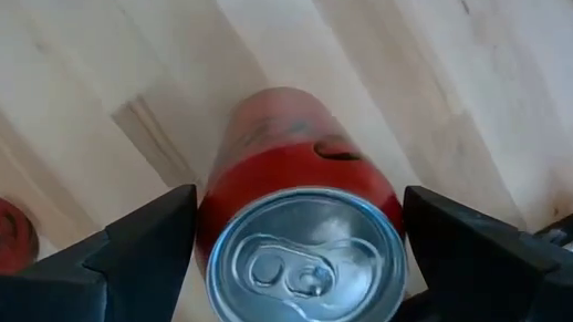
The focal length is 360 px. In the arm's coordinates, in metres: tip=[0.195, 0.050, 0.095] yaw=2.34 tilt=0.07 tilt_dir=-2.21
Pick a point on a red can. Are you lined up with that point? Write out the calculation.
Red can: pixel (301, 188)
Where the gripper would land: (300, 200)
Offset right in the image ≈ -0.002 m
Offset up in the image ≈ 0.013 m
Image right, in the arm's axes = (cos(yaw), sin(yaw)) = (cos(2.34), sin(2.34)) = (-0.696, 0.718)
Image up, in the arm's axes = (-sin(yaw), cos(yaw)) = (-0.718, -0.696)
Move = offset right × image right + offset up × image up = -0.002 × (-0.696, 0.718) + 0.013 × (-0.718, -0.696) = (-0.008, -0.010) m
Goal = tip + move = (0.195, 0.050) + (-0.008, -0.010) = (0.187, 0.040) m
Length of the move = √((-0.008)² + (-0.010)²) = 0.013 m
Lined up (within 0.02 m)? 0.013 < 0.02, so yes
